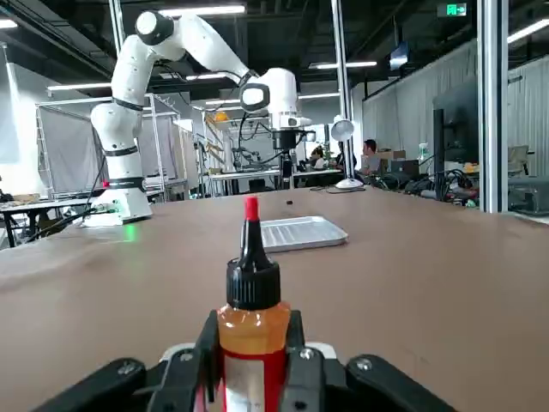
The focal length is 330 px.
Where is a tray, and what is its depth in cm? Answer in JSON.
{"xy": [307, 232], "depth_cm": 71.7}
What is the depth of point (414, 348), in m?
0.27
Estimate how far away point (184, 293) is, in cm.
43.3
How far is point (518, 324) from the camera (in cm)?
28.5
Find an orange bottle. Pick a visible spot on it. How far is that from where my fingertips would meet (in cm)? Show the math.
Where the fingertips would meet: at (257, 323), depth ≈ 15.6 cm
Orange bottle: at (254, 319), depth ≈ 12.6 cm
Forward = object depth - fingertip depth = 12.6 - 15.6 = -3.0 cm
Right of the fingertips ≈ 0.0 cm
Down from the fingertips ≈ -1.2 cm
Total distance = √(forward² + right² + down²) = √((-3.0)² + 0.0² + (-1.2)²) = 3.2 cm
